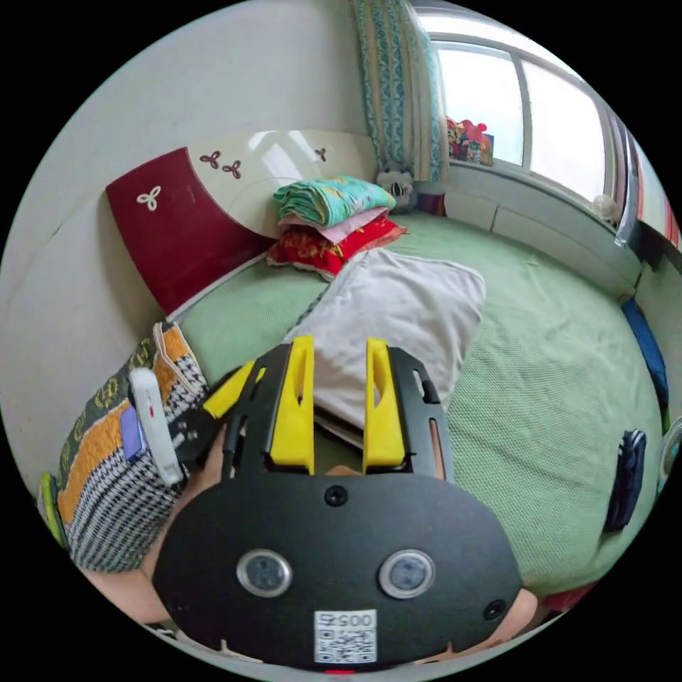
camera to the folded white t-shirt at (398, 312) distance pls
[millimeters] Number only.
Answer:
315
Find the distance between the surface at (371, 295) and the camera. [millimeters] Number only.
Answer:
339
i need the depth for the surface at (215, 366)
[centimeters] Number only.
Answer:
44.7
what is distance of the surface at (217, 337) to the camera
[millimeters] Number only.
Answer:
505
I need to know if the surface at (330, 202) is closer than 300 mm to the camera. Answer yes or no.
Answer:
no
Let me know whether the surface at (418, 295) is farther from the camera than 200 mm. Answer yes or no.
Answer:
yes
